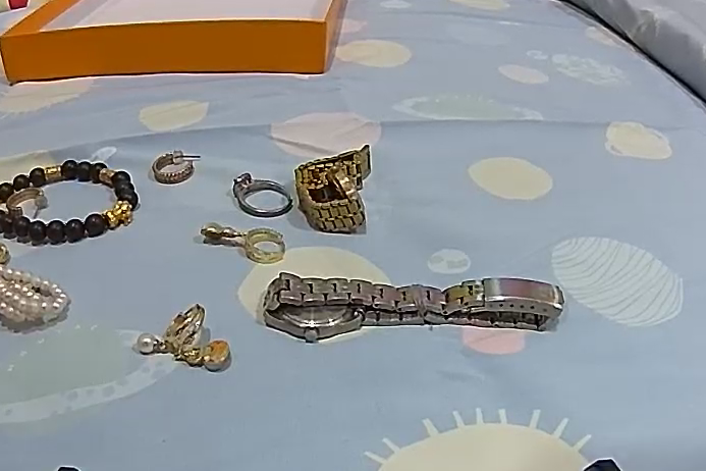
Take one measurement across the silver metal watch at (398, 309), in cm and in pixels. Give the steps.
Real span: about 9.1 cm
Edges: (263, 306), (560, 313)
Span in the image = sqrt((560 - 263)^2 + (313 - 306)^2) = 297 px
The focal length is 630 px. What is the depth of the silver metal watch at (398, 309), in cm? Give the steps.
Distance = focal length * real span / span in the image = 630 * 9.1 / 297 = 19.3 cm
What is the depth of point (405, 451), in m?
0.16
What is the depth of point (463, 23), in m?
0.41
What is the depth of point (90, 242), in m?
0.22
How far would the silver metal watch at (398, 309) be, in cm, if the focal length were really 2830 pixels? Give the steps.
Distance = focal length * real span / span in the image = 2830 * 9.1 / 297 = 86.7 cm
